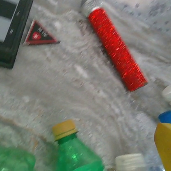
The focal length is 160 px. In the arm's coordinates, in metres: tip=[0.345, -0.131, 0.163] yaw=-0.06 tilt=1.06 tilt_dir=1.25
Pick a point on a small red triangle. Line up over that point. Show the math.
Small red triangle: pixel (40, 36)
Where the gripper would land: (32, 151)
Offset right in the picture ≈ -0.004 m
Offset up in the picture ≈ 0.190 m
Picture right, in the arm's axes = (cos(yaw), sin(yaw)) = (cos(-0.06), sin(-0.06)) = (0.998, -0.060)
Picture up, in the arm's axes = (-sin(yaw), cos(yaw)) = (0.060, 0.998)
Move = offset right * picture right + offset up * picture up = -0.004 * (0.998, -0.060) + 0.190 * (0.060, 0.998) = (0.007, 0.190) m
New position = tip + move = (0.345, -0.131) + (0.007, 0.190) = (0.352, 0.059) m
Distance to move = sqrt(0.007^2 + 0.190^2) = 0.190 m
Lined up before the move (within 0.02 m)? 0.190 >= 0.02, so no
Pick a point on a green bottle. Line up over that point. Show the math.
Green bottle: pixel (73, 152)
Where the gripper would land: (32, 151)
Offset right in the picture ≈ 0.045 m
Offset up in the picture ≈ 0.001 m
Picture right, in the arm's axes = (cos(yaw), sin(yaw)) = (cos(-0.06), sin(-0.06)) = (0.998, -0.060)
Picture up, in the arm's axes = (-sin(yaw), cos(yaw)) = (0.060, 0.998)
Move = offset right * picture right + offset up * picture up = 0.045 * (0.998, -0.060) + 0.001 * (0.060, 0.998) = (0.045, -0.002) m
New position = tip + move = (0.345, -0.131) + (0.045, -0.002) = (0.390, -0.133) m
Distance to move = sqrt(0.045^2 + (-0.002)^2) = 0.045 m
Lined up before the move (within 0.02 m)? 0.045 >= 0.02, so no
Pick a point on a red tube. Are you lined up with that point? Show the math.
Red tube: pixel (116, 48)
Where the gripper would land: (32, 151)
Offset right in the picture ≈ 0.142 m
Offset up in the picture ≈ 0.193 m
Picture right, in the arm's axes = (cos(yaw), sin(yaw)) = (cos(-0.06), sin(-0.06)) = (0.998, -0.060)
Picture up, in the arm's axes = (-sin(yaw), cos(yaw)) = (0.060, 0.998)
Move = offset right * picture right + offset up * picture up = 0.142 * (0.998, -0.060) + 0.193 * (0.060, 0.998) = (0.153, 0.184) m
New position = tip + move = (0.345, -0.131) + (0.153, 0.184) = (0.498, 0.053) m
Distance to move = sqrt(0.153^2 + 0.184^2) = 0.239 m
Lined up (within 0.02 m)? 0.239 >= 0.02, so no
